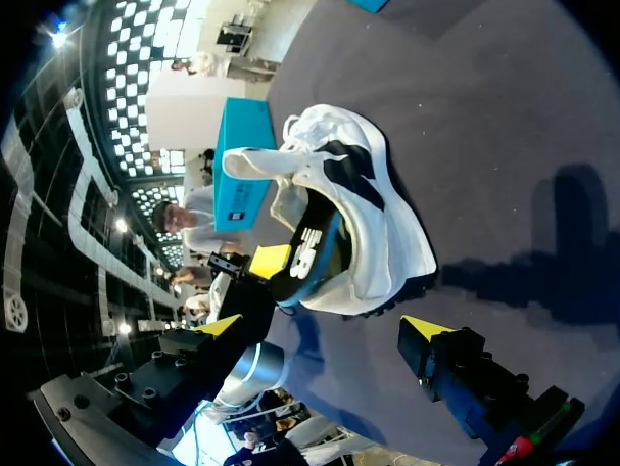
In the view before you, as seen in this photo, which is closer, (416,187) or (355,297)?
(355,297)

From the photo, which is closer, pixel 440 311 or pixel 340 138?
pixel 440 311

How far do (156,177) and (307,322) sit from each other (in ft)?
23.28

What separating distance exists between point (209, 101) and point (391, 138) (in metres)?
5.77

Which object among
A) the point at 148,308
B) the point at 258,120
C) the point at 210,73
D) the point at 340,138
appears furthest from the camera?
the point at 148,308

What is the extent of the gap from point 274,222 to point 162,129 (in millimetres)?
5893

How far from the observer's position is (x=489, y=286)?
129 mm

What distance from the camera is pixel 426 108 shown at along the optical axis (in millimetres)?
170

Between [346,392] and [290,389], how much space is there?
1.317 feet

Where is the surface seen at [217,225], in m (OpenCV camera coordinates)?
(-0.327, -0.029, 0.707)

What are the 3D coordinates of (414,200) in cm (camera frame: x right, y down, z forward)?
(10.6, -3.4, 20.0)

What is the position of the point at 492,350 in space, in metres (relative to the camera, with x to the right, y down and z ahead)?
(0.162, 0.104, 0.117)

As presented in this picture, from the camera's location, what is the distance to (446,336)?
0.212 ft

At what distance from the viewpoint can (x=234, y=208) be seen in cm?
64.5

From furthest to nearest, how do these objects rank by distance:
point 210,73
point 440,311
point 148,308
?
point 148,308
point 210,73
point 440,311

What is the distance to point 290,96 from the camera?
0.45 meters

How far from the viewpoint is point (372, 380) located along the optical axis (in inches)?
10.16

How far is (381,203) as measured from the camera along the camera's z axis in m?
0.19

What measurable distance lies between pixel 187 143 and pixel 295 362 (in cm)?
624.4

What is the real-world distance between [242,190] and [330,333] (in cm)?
43.2

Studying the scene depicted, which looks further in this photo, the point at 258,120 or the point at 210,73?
the point at 210,73

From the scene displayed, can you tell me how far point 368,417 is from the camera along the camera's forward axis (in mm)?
261

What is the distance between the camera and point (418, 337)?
77 millimetres
